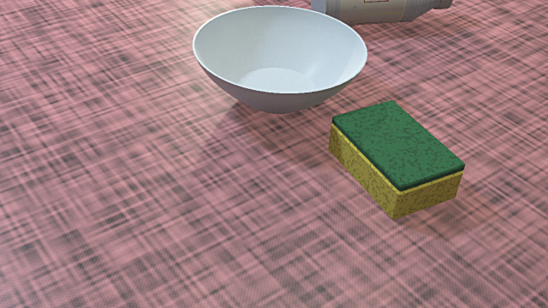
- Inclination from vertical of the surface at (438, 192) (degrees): 0
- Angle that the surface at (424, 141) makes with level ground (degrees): 0
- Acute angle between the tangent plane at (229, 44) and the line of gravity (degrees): 42
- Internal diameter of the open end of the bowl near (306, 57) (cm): 14
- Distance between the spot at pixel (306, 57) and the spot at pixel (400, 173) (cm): 18
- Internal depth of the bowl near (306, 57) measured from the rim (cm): 4
